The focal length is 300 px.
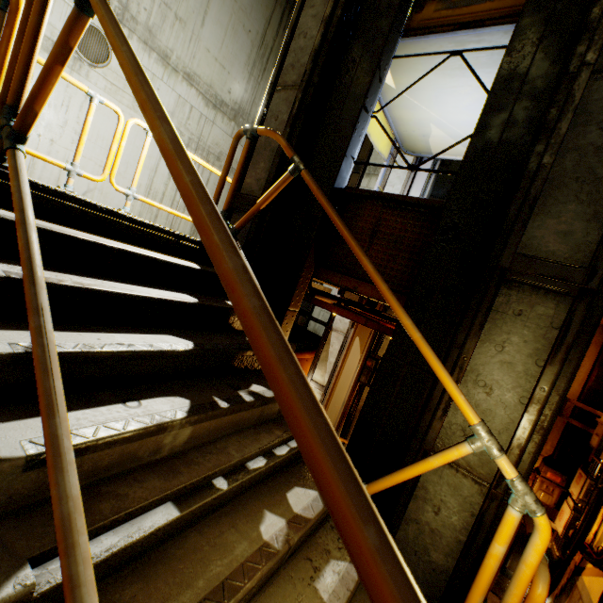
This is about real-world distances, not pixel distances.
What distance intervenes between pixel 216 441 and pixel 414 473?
1.34 metres

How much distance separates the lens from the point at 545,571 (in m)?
1.73

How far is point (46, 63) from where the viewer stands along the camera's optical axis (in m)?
1.66

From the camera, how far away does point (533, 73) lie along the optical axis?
2592 mm

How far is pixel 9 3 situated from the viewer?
2400mm

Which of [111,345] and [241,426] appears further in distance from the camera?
[241,426]

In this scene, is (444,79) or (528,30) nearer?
(528,30)

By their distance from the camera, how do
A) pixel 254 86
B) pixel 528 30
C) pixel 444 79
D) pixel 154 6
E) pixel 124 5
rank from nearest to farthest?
pixel 528 30
pixel 444 79
pixel 124 5
pixel 154 6
pixel 254 86

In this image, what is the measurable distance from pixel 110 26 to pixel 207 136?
30.9 feet

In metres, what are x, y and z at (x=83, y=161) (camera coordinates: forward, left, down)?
(7.27, 5.26, -3.37)

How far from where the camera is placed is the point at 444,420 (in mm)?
2318

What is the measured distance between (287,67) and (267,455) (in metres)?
4.23

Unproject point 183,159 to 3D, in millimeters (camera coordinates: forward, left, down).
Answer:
(917, 359, -431)

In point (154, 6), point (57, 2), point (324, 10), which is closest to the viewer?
point (324, 10)

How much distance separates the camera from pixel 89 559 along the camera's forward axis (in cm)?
100

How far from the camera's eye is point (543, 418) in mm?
2061

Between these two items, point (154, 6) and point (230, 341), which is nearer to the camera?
point (230, 341)

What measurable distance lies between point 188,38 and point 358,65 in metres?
7.39

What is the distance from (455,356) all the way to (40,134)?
29.5 ft

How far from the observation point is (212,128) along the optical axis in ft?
31.3

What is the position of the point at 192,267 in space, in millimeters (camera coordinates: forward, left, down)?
(2781, 1004, -317)

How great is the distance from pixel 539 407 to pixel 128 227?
11.2 ft

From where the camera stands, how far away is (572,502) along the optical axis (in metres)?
5.90
